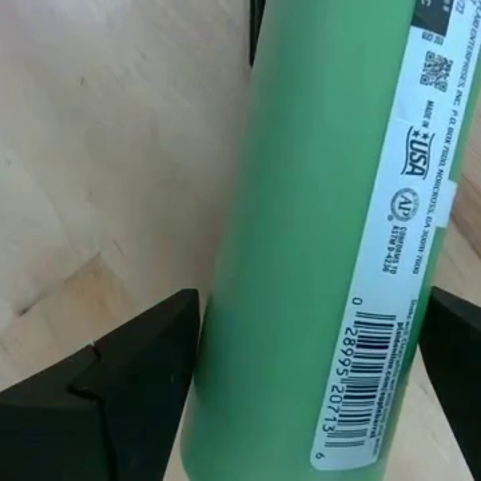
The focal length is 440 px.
Query: Before grasping the bottle @ (317,201), what lateral and vertical alignment move is needed? Answer in a sentence.
Result: Adjust 0.3 cm to the left and 3.4 cm up.
